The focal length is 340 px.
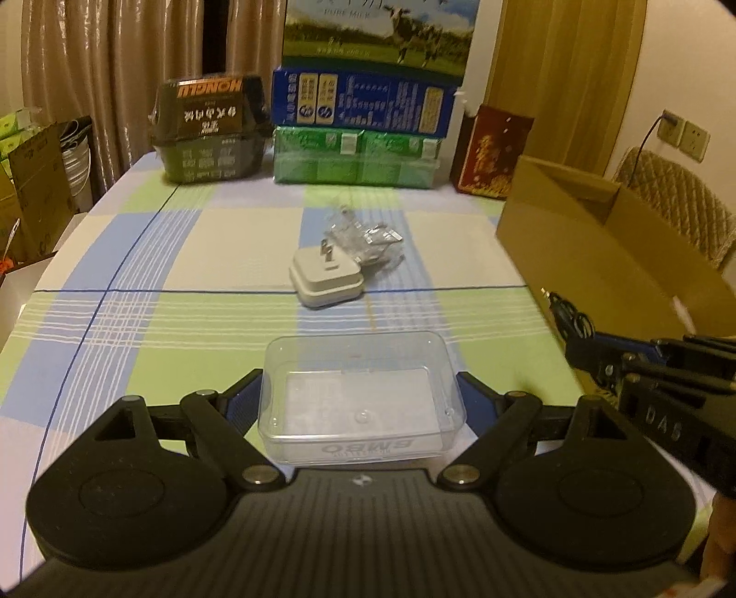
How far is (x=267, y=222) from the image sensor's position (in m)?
0.423

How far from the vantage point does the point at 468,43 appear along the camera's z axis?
0.387m

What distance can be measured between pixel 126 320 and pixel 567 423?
345 mm

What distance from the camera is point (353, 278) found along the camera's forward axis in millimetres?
326

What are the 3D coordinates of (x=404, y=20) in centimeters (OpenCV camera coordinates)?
(5.9, -37.7, 36.2)

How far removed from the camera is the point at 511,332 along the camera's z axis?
32.5 centimetres

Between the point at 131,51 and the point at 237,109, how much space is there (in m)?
1.156

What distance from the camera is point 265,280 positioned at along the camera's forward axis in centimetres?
34.2

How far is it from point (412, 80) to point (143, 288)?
0.447 m

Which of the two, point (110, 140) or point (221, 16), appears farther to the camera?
point (110, 140)

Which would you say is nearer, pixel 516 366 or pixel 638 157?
pixel 516 366

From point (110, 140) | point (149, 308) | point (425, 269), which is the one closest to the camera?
point (149, 308)

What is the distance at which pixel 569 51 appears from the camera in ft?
1.840

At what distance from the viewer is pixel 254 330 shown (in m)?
0.292

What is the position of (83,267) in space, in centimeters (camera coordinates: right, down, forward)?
(-34.0, -3.1, 31.7)

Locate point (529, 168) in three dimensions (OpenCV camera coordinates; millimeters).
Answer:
(205, -152, 366)

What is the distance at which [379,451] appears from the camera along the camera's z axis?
0.379 ft

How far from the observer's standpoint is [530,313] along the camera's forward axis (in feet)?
1.153

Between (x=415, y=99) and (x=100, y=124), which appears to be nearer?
(x=415, y=99)

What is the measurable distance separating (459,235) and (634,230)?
28.2cm

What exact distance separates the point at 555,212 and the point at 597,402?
299 mm

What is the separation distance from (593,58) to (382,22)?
25.42 inches

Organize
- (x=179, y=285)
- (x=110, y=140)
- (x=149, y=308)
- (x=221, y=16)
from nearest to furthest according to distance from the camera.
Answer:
(x=149, y=308), (x=179, y=285), (x=221, y=16), (x=110, y=140)
